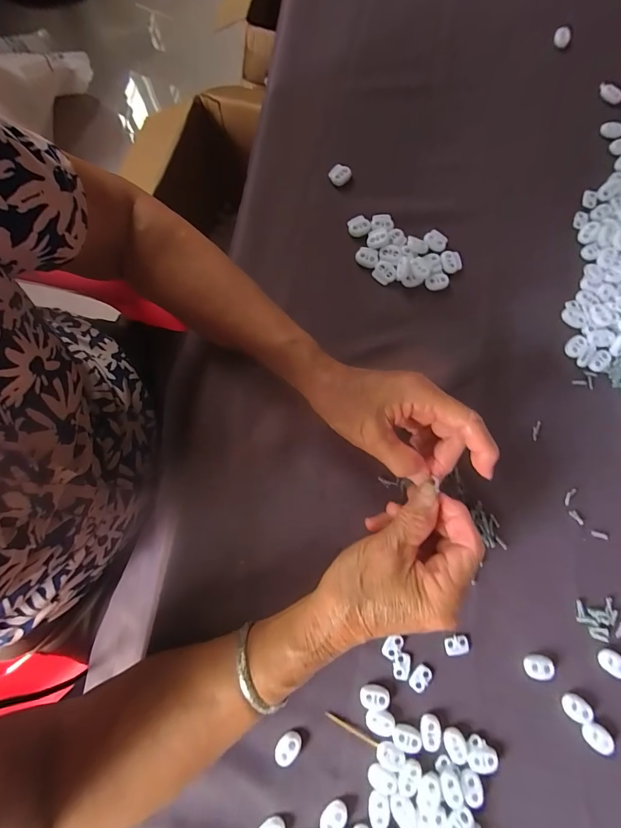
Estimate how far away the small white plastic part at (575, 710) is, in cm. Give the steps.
Endpoints: (563, 695), (591, 722)
Real size ≈ 3.0 cm
Size in the image = √((591 − 563)² + (722 − 695)²) = 39 px
Focal length ≈ 360 px
Distance = focal length × real size ÷ size in the image = 360 × 3.0 ÷ 39 = 27.7 cm
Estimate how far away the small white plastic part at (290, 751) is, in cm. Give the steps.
Endpoints: (296, 731), (278, 766)
Real size ≈ 3.0 cm
Size in the image = √((296 − 278)² + (766 − 731)²) = 39 px
Distance = focal length × real size ÷ size in the image = 360 × 3.0 ÷ 39 = 27.7 cm
